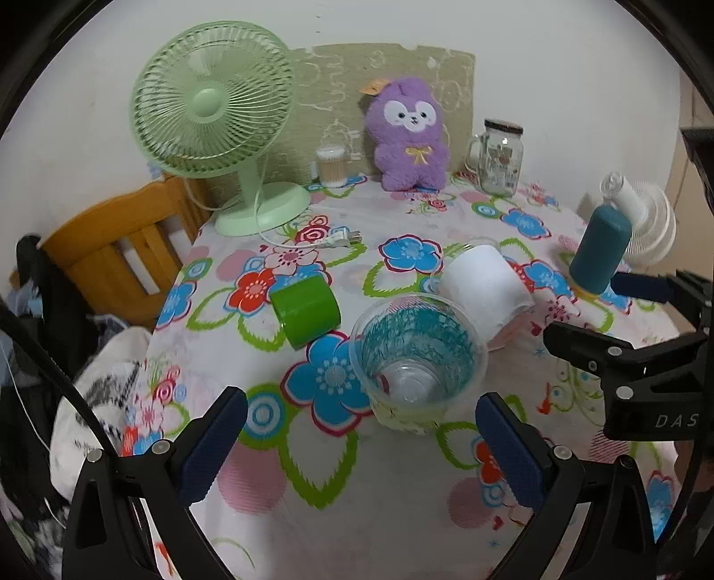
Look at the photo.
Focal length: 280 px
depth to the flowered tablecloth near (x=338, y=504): 0.15 m
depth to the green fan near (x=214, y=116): 0.22 m
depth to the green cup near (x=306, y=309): 0.21 m
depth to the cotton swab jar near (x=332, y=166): 0.44 m
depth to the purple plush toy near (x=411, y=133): 0.37 m
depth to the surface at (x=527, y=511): 0.12 m
